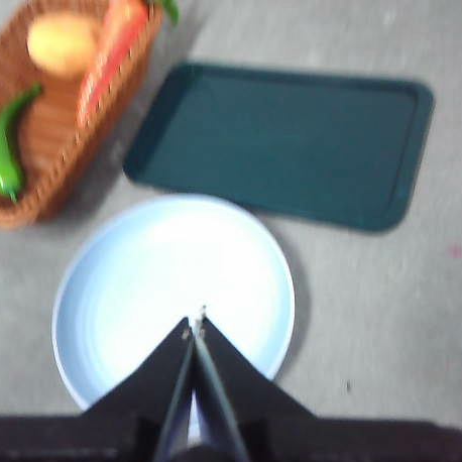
[request] Say whether the arm needs to shift left or right to align with the glossy green pepper near x=8, y=177.
[reply] left
[request] What forward advance puts the fingertips level with the glossy green pepper near x=8, y=177? No need to be exact.
[reply] 0.33 m in the pointing direction.
